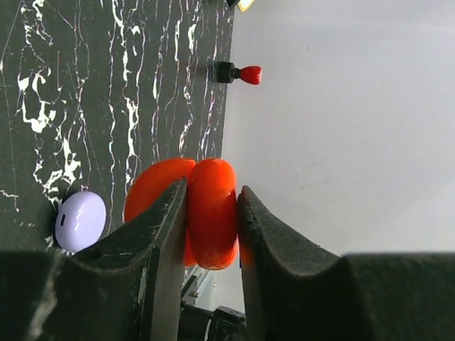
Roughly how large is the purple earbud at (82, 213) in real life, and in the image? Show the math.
Actual size ≈ 4.8 cm
Edges: (71, 250), (90, 192)
Size in pixels = √((90 - 71)² + (250 - 192)²) = 61 px
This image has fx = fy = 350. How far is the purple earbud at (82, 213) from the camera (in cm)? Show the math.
Distance from the camera = focal length · actual size / size in pixels = 350 · 4.8 / 61 = 27.5 cm
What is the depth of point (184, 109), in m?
0.51
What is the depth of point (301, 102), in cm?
73.8
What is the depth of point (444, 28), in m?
0.65
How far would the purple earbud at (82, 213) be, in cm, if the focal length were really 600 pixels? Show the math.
Distance from the camera = focal length · actual size / size in pixels = 600 · 4.8 / 61 = 47.2 cm
